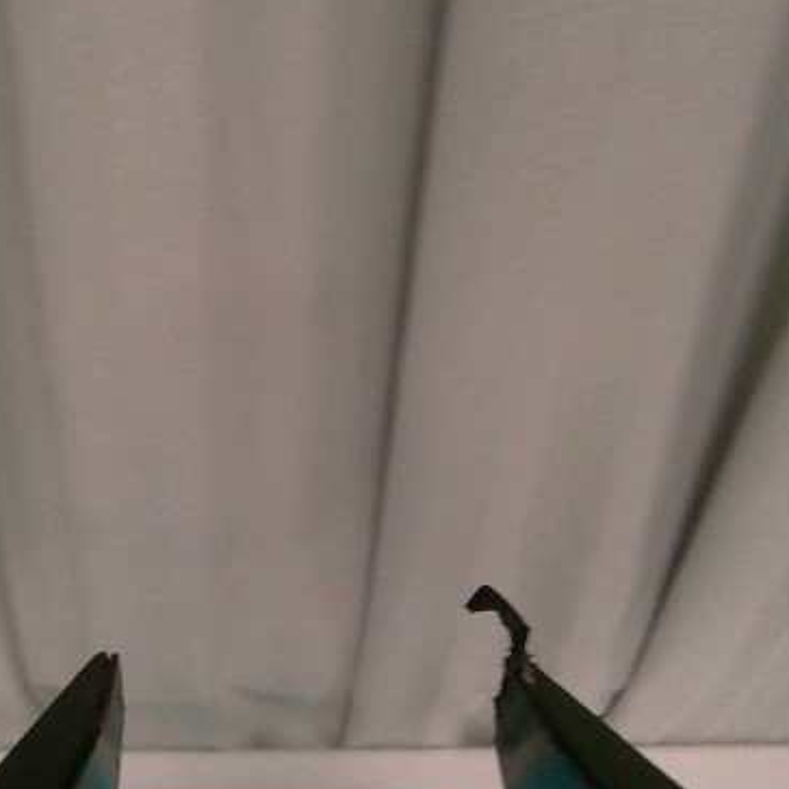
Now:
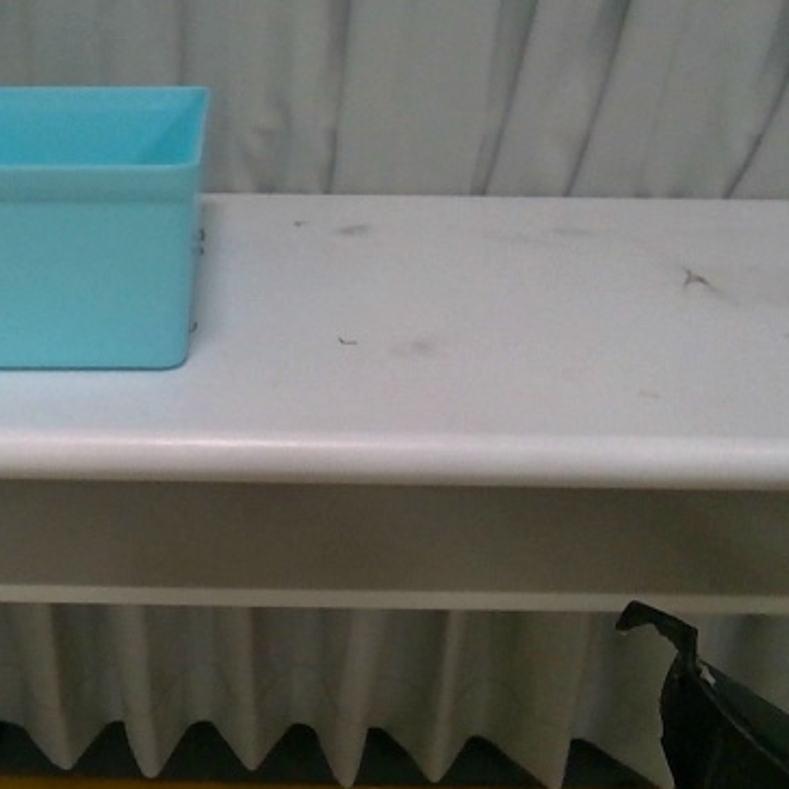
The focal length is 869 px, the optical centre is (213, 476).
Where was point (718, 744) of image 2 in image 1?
on the gripper
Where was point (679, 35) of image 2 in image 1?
out of view
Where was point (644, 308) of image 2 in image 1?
out of view
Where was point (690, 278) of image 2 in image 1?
out of view
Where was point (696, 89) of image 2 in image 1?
out of view
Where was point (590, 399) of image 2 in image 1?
out of view
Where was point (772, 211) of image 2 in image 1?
out of view
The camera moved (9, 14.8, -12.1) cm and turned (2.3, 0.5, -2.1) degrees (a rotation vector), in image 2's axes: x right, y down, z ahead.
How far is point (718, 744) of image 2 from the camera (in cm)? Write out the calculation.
Match in image 1: it moves with the camera, so can't triangulate
Depth ~ 8.8 cm
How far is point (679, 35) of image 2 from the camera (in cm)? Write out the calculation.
Match in image 1: out of view, so can't triangulate
Depth ~ 64.7 cm
